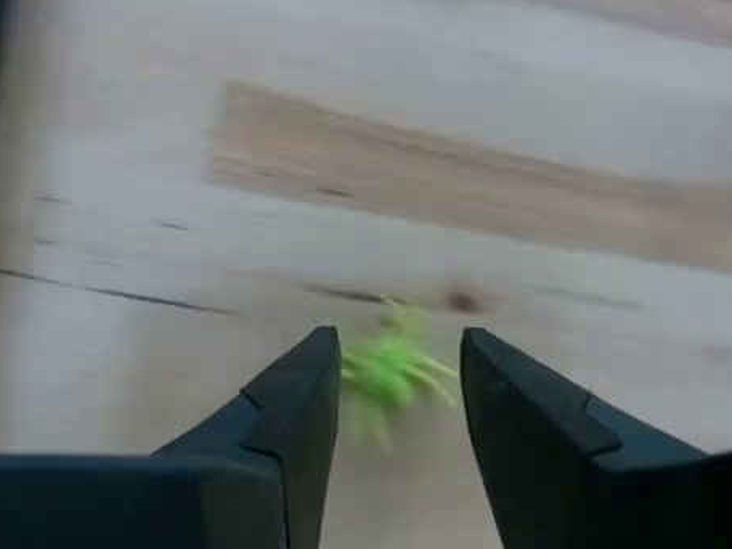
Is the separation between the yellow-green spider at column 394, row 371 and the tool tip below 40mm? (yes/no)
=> Yes.
